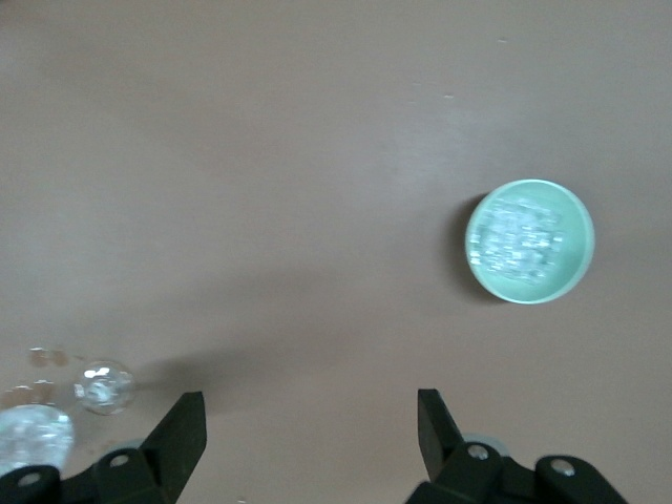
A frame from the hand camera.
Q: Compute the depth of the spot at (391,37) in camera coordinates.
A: 46.6 centimetres or so.
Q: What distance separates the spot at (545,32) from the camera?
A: About 46.7 centimetres.
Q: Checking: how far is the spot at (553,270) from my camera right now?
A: Its depth is about 46.2 centimetres.
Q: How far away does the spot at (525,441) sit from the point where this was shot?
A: It's roughly 50.9 centimetres from the lens.
